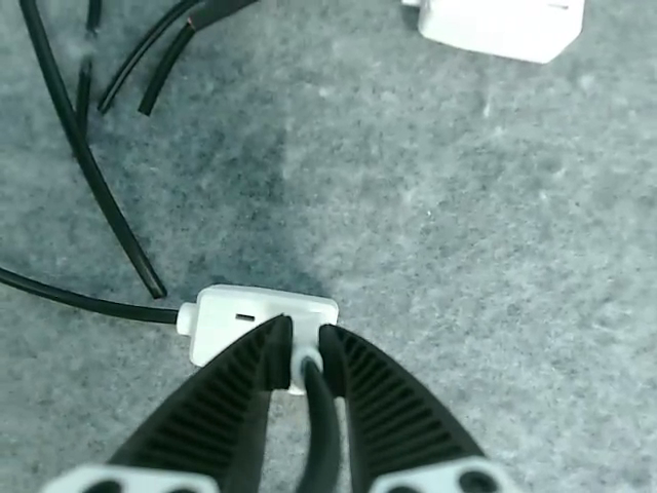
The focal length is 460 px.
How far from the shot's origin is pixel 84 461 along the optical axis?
18.5cm

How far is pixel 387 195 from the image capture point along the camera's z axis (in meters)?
0.167

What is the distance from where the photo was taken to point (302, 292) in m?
0.174

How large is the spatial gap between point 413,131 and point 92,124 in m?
0.117

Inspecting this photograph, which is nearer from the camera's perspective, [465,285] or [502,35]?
[502,35]

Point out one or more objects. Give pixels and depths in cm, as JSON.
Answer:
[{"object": "white outlet socket", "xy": [247, 317], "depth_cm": 15.0}, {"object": "white two-prong plug", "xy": [306, 366], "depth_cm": 11.8}]

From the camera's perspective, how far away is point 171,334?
17.8 cm

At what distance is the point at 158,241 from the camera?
0.571ft

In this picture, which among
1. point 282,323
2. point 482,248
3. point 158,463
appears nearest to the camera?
point 158,463

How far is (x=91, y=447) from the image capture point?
18.4 cm

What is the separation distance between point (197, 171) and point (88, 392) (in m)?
0.097

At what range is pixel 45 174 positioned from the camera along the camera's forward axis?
0.173 meters

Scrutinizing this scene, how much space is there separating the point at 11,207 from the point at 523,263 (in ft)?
0.628

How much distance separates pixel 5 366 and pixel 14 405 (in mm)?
16

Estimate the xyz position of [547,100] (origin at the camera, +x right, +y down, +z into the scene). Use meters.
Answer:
(0.072, -0.051, 0.162)

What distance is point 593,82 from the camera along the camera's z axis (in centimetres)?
16.1

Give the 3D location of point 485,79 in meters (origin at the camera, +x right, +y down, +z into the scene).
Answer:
(0.051, -0.059, 0.162)

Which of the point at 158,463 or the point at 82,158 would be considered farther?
the point at 82,158
